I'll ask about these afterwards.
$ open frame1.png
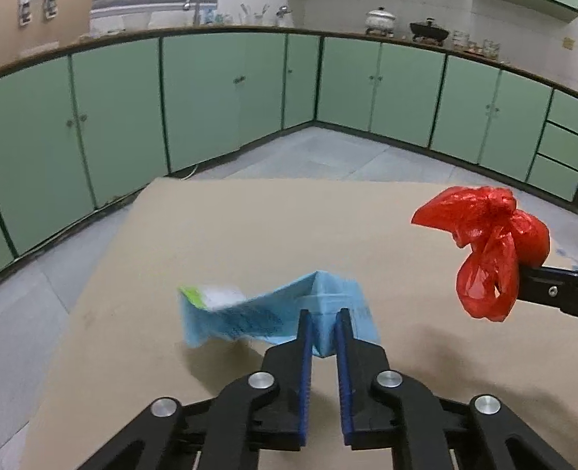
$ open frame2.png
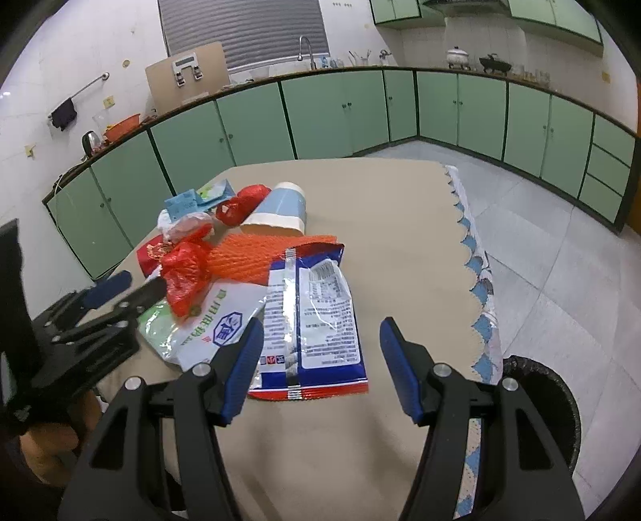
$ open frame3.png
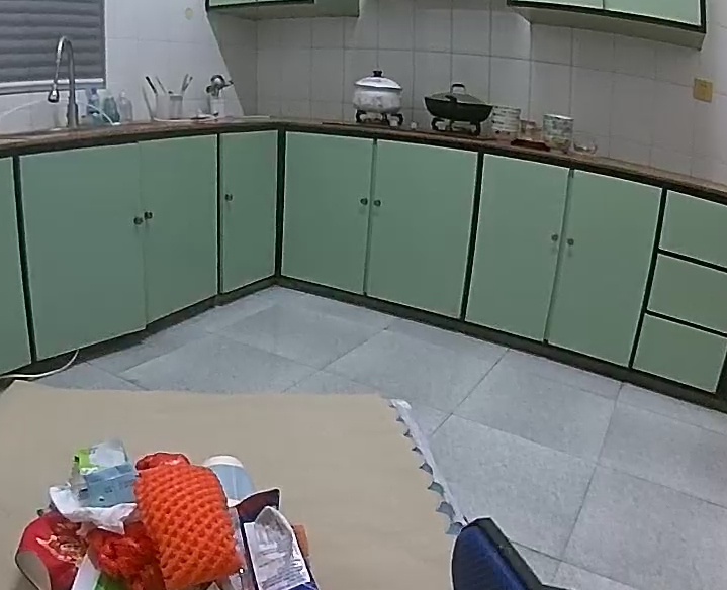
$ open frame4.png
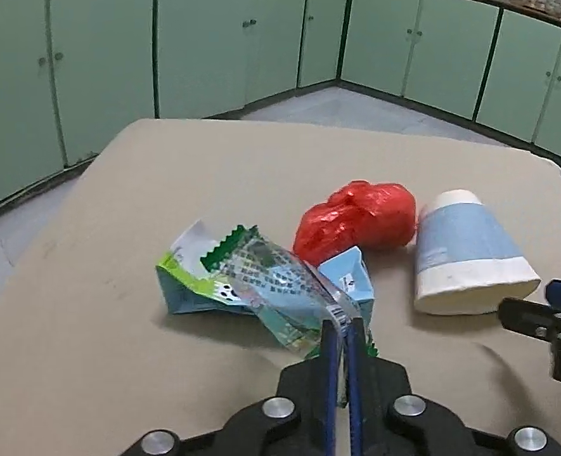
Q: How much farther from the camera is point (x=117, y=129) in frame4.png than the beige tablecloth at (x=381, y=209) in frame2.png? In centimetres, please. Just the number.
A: 106
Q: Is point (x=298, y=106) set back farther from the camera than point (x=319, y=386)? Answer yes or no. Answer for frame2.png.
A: Yes
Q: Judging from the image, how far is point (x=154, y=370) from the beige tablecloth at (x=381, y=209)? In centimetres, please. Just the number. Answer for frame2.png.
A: 33
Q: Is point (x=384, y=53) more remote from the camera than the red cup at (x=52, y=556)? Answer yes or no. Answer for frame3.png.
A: Yes
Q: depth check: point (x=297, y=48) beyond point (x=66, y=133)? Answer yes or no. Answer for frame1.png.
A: Yes
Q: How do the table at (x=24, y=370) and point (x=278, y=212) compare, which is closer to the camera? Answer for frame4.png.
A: table at (x=24, y=370)
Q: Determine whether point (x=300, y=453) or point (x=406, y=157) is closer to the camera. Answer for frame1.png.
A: point (x=300, y=453)
